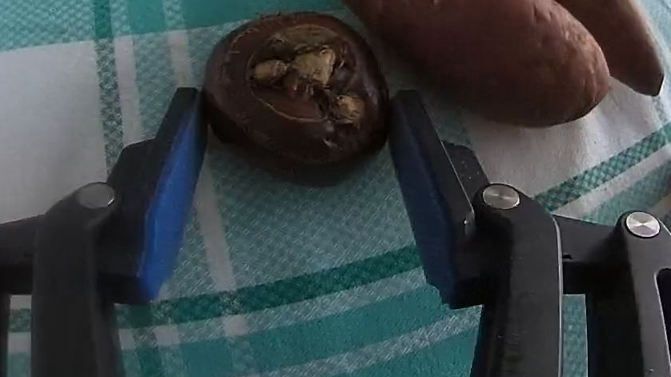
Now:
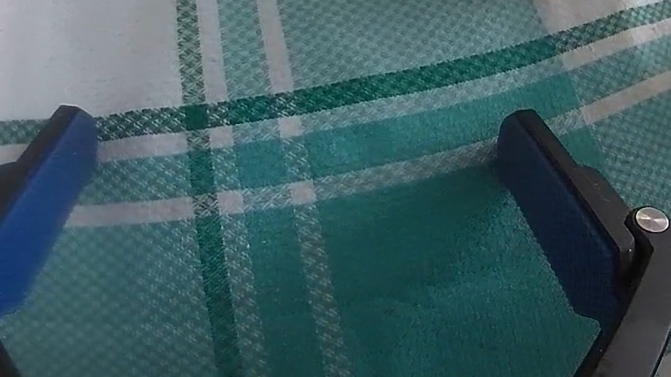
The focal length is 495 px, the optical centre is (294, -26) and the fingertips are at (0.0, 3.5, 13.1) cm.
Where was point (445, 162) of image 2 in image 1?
[387, 350]
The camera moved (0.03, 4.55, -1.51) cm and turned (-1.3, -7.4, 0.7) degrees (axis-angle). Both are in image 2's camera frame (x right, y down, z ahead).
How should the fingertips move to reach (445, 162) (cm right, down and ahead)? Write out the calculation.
Match in image 1: (387, 350)
Lens distortion: too large to triangulate
Estimated depth ≈ 10.7 cm
Right of the camera ≈ 3.6 cm
Down from the camera ≈ 4.4 cm
From the fingertips = (right, down, depth) − fingertips = (3.6, 4.4, 10.7) − (0.0, 3.5, 13.1) = (3.6, 0.9, -2.4) cm
Between the fingers? maybe
